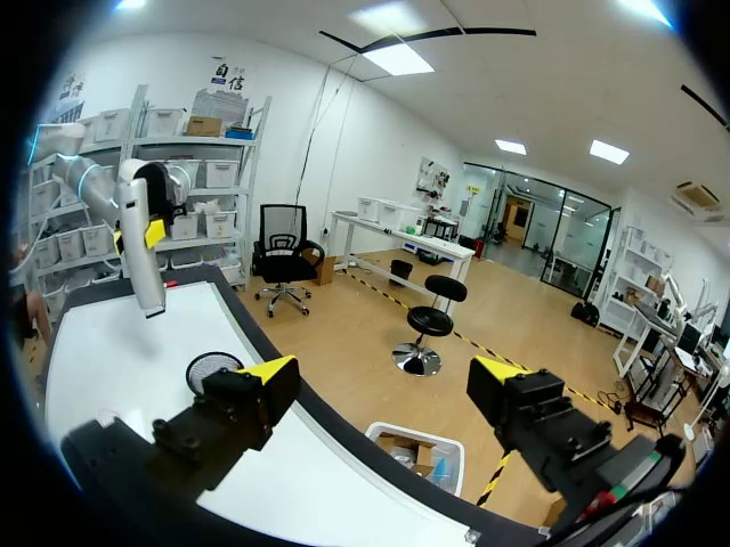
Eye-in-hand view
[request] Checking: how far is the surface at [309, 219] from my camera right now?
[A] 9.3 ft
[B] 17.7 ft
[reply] A
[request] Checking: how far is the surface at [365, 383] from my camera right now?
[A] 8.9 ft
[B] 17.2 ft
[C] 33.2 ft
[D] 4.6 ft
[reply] D
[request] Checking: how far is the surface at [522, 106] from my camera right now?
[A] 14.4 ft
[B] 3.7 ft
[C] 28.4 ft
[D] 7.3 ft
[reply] D
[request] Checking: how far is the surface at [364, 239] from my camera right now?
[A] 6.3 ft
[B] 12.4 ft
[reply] B
